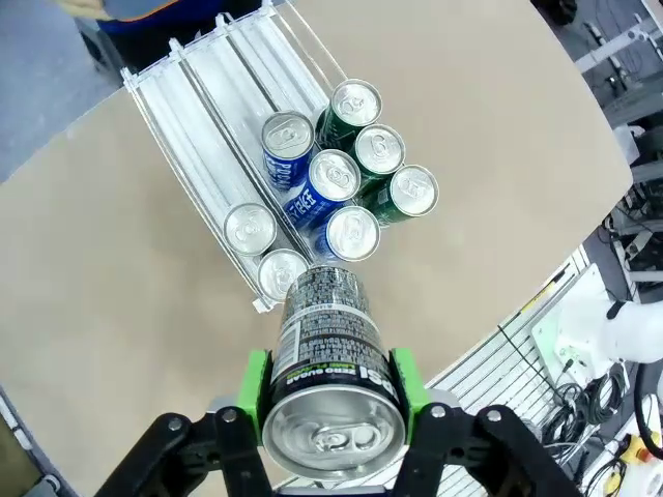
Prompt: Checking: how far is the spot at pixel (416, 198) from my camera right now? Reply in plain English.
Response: The distance from the camera to the spot at pixel (416, 198) is 35.7 cm.

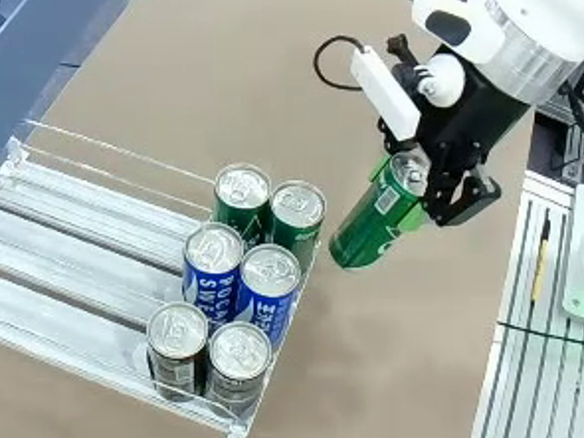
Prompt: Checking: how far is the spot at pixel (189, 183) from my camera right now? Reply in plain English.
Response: The distance from the camera to the spot at pixel (189, 183) is 81.7 cm.

